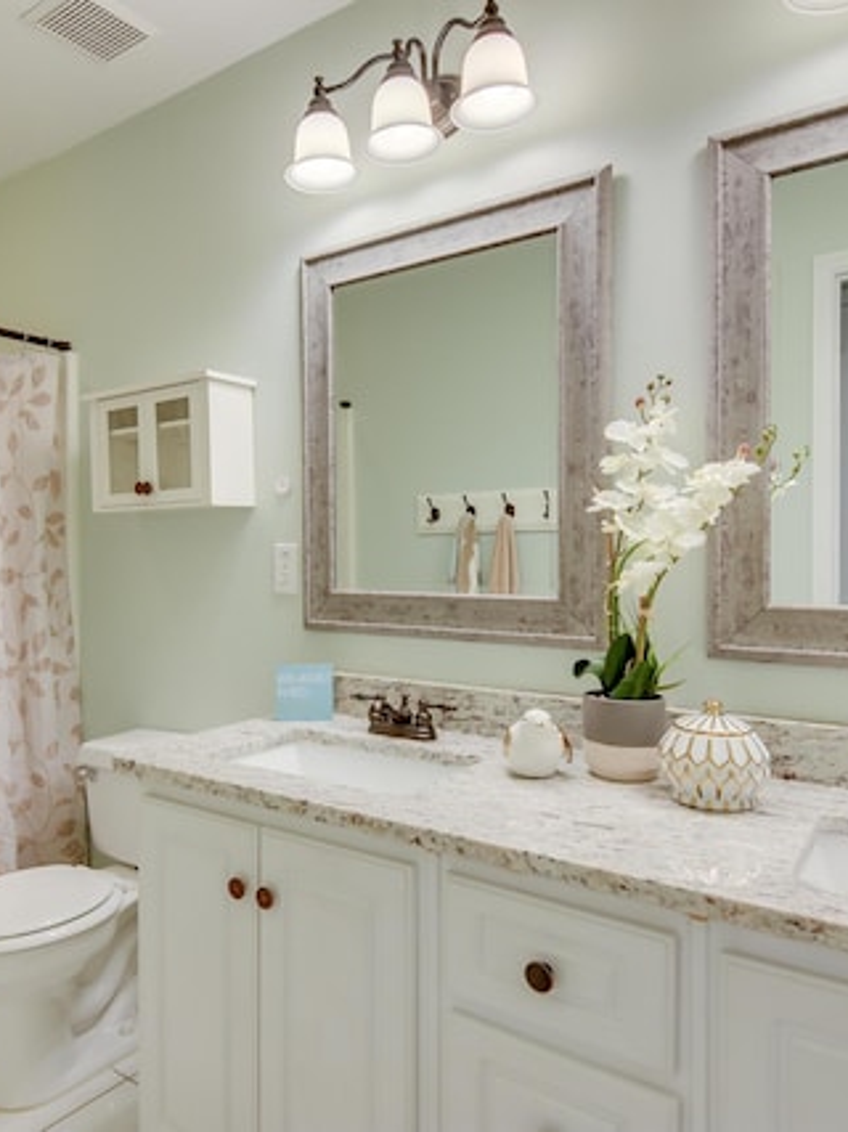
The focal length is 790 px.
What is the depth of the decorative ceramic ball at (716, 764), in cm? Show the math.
Edge pixels: (714, 700), (714, 813)
Actual span ≈ 16.5 cm
Span in pixels = 813 - 700 = 113 px
Depth = focal length × actual span / span in pixels = 790 × 16.5 / 113 = 115.4 cm
